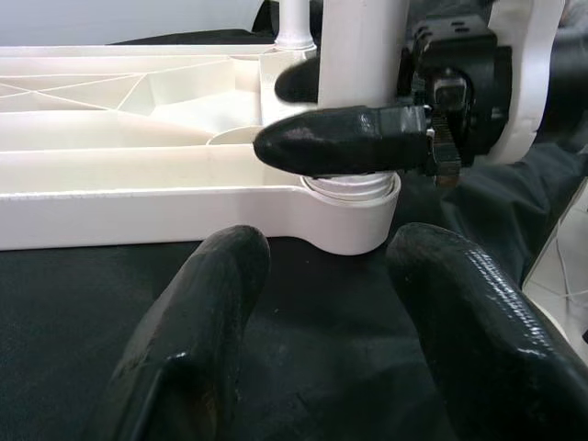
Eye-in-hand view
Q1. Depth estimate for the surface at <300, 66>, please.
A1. 19.5 centimetres

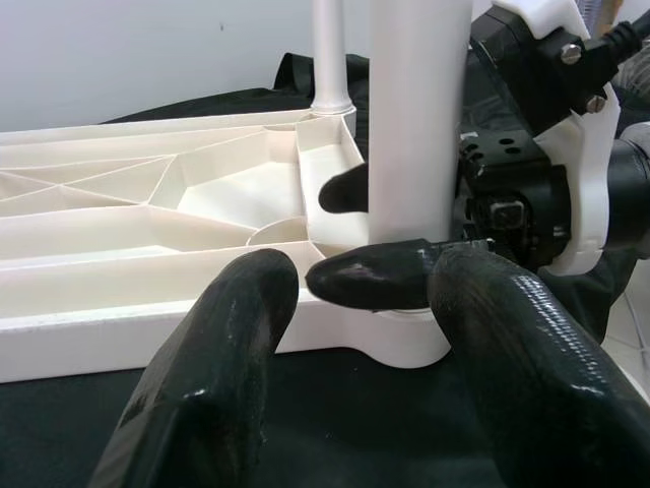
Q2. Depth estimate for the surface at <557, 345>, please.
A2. 6.0 centimetres

